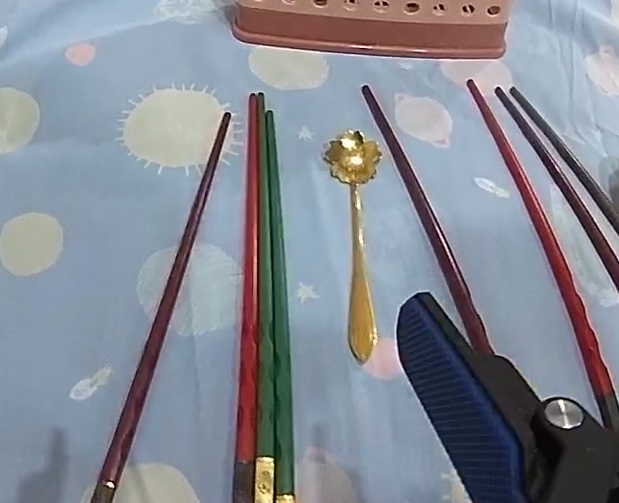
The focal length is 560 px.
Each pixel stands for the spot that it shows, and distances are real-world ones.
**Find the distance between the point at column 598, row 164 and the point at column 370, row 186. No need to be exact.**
143 mm.

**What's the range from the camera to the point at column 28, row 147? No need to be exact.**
269 mm.

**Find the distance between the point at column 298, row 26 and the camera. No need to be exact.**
325 mm.

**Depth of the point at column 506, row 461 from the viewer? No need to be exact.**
78 mm.

